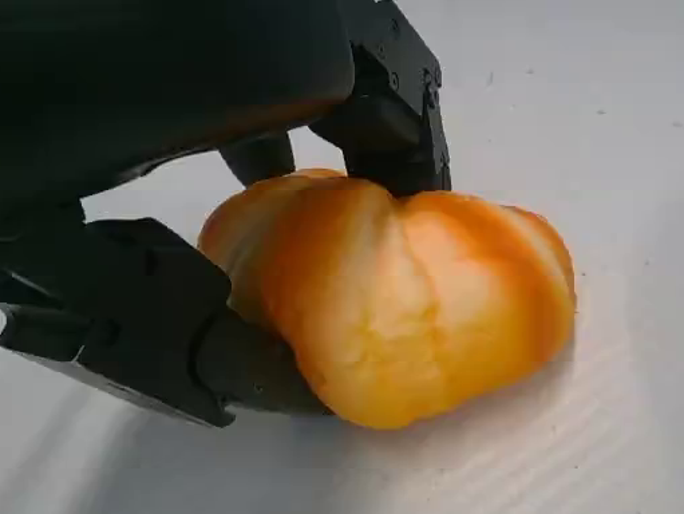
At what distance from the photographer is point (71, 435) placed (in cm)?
16.7

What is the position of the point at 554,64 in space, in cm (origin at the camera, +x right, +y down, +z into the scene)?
(10.8, -9.8, 25.9)

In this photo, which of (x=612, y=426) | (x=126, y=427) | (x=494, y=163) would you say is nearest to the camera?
(x=612, y=426)

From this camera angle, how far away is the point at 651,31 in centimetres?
26.0

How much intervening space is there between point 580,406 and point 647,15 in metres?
0.244

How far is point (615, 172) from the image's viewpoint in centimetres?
19.1

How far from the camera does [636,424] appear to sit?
125mm

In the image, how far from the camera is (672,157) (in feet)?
0.622

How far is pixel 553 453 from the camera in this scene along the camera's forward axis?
126 millimetres

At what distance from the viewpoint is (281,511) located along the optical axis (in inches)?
5.29

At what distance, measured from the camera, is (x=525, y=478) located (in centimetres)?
12.4

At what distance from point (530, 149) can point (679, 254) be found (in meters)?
0.076

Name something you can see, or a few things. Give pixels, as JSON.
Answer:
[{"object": "bread", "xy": [394, 295]}]

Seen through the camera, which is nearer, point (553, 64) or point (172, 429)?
point (172, 429)

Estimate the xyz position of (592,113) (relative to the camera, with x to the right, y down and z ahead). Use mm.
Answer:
(109, -63, 222)

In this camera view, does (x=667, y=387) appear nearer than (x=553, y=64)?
Yes

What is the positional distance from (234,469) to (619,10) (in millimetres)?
305
